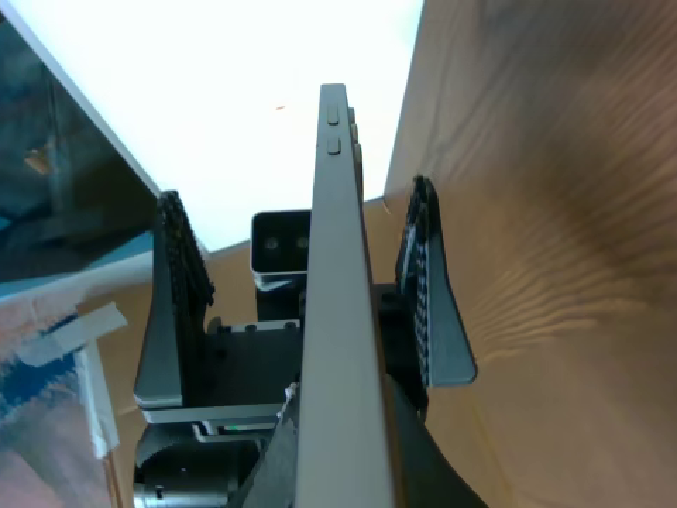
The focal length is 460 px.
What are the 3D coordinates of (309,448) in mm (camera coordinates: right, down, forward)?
(-4, 30, 70)

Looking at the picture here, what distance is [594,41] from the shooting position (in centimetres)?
27.1

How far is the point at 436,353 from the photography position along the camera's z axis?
0.554ft

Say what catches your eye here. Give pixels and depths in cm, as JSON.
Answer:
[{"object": "phone", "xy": [337, 268], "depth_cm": 10.1}]

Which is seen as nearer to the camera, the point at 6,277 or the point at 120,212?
the point at 120,212

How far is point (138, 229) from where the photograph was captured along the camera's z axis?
75.0 centimetres

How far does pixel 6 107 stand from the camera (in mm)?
462

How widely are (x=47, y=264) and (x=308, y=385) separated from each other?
0.85 metres

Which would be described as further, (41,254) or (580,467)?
(41,254)

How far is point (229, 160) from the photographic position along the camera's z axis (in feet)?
2.00

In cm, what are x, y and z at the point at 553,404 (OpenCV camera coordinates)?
(22.2, 15.5, 47.3)

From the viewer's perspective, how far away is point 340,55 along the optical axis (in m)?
0.49

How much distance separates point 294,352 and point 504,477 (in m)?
0.64

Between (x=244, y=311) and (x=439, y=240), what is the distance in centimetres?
67.9

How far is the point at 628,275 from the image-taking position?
309 mm

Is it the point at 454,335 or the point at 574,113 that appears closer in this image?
the point at 454,335

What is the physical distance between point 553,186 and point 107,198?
58.7 centimetres

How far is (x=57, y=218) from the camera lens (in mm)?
665
